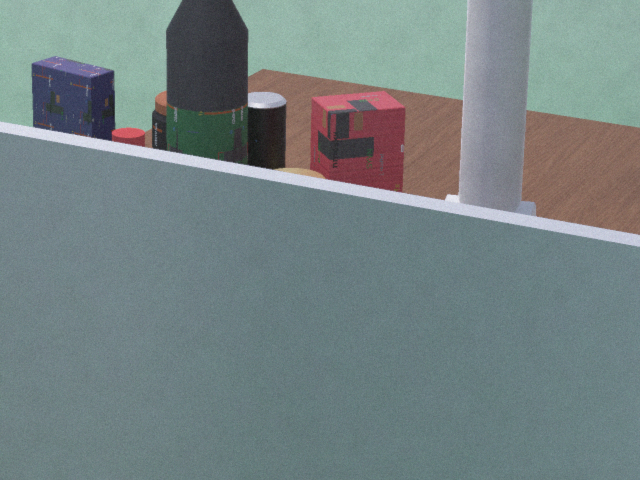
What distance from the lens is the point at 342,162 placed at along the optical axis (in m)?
2.18

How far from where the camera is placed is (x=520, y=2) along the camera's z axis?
6.209ft

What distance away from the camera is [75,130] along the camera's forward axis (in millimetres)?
2265

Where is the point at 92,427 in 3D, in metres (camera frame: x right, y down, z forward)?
(-0.168, 0.138, 1.520)

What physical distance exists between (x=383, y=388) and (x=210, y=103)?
2.763 feet

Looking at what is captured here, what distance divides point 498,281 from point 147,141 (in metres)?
1.30

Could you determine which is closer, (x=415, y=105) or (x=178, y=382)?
(x=178, y=382)

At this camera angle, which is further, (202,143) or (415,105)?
(415,105)

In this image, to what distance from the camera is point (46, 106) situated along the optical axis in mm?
2282

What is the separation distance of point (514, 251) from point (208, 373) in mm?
260

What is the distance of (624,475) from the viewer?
1339 mm

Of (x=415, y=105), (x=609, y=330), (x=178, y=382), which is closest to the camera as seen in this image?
(x=609, y=330)

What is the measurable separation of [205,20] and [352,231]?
840 mm

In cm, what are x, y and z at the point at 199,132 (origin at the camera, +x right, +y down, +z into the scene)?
(-12.9, -11.5, 220.0)

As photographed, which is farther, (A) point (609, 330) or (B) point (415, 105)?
(B) point (415, 105)

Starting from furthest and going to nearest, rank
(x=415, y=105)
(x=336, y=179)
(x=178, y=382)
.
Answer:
1. (x=415, y=105)
2. (x=336, y=179)
3. (x=178, y=382)

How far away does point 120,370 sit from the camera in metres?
1.49

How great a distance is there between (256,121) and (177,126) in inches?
4.77

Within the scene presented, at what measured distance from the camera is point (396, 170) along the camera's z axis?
86.73 inches

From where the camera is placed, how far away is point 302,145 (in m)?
2.58

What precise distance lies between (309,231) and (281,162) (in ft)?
3.11

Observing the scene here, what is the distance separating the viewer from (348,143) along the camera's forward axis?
7.128 feet

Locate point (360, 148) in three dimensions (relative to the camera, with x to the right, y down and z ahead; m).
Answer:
(0.043, -0.097, 2.179)
